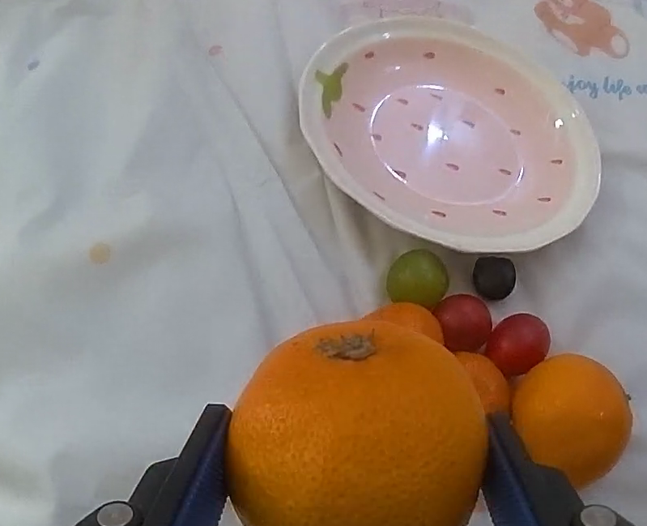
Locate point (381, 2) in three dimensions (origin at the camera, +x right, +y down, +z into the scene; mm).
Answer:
(44, -214, 366)

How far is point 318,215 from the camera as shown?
26.9cm

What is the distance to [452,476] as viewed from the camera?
0.285ft

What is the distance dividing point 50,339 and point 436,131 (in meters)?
0.261

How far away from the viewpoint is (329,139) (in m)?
0.285

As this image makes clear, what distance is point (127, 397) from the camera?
7.96 inches

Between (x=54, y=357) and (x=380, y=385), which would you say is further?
(x=54, y=357)

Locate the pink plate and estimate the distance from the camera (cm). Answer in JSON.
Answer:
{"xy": [582, 177], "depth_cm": 28.6}

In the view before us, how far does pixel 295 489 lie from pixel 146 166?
0.216 meters

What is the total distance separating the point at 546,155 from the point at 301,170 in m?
0.168

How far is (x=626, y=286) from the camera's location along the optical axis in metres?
0.264

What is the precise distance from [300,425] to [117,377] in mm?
149

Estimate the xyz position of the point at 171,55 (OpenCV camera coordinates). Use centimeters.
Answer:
(-10.2, -13.8, 30.2)

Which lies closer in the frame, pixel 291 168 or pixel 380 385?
pixel 380 385

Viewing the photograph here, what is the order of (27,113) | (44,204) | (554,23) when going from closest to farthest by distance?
(44,204) → (27,113) → (554,23)

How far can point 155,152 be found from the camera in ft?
0.860

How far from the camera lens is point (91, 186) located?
9.67 inches

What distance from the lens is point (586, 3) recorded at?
39.6 cm
